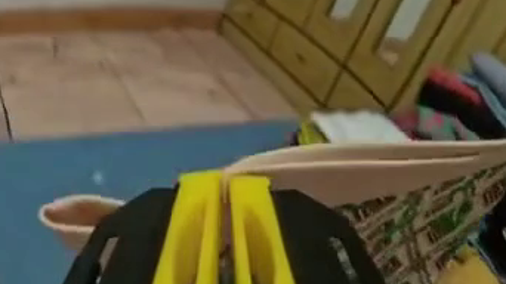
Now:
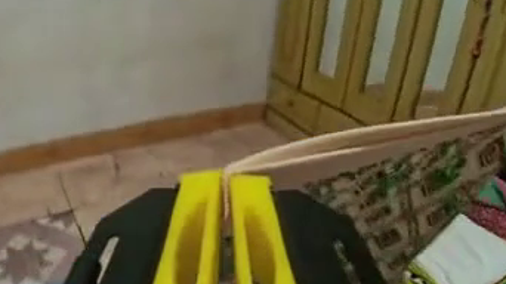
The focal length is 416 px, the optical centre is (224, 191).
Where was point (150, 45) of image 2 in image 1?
out of view
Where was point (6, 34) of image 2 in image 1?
out of view
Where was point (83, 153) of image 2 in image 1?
[22, 28]
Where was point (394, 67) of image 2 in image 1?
out of view
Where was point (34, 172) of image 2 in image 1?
out of view
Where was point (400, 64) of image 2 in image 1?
out of view
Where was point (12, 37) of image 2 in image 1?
out of view
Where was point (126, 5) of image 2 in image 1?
out of view
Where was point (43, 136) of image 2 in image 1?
out of view
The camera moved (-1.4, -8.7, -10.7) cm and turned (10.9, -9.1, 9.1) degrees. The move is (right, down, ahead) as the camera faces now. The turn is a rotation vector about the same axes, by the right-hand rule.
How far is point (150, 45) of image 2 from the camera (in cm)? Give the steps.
Match in image 1: out of view, so can't triangulate
Estimated depth ≈ 233.1 cm
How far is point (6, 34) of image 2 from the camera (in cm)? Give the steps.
Match in image 1: out of view, so can't triangulate
Estimated depth ≈ 184.7 cm
